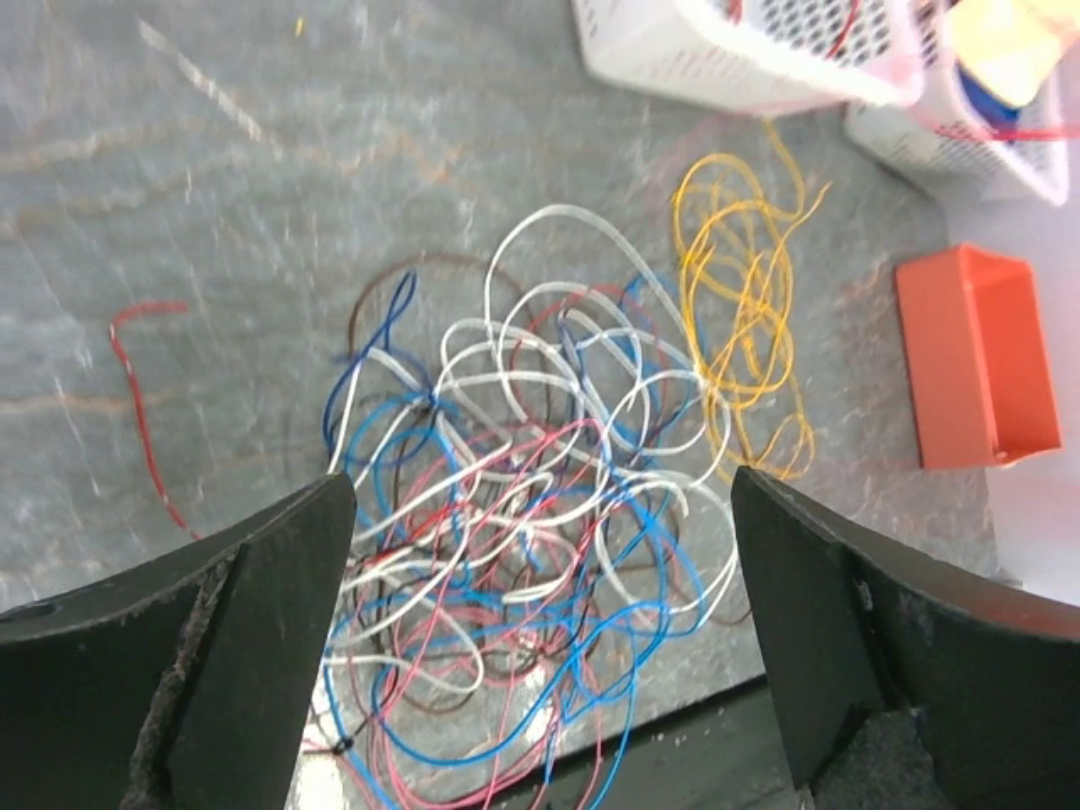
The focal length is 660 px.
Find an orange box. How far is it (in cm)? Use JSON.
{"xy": [969, 307], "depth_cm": 56.8}
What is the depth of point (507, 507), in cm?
32.6
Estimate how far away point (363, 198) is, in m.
0.307
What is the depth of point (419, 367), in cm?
31.1
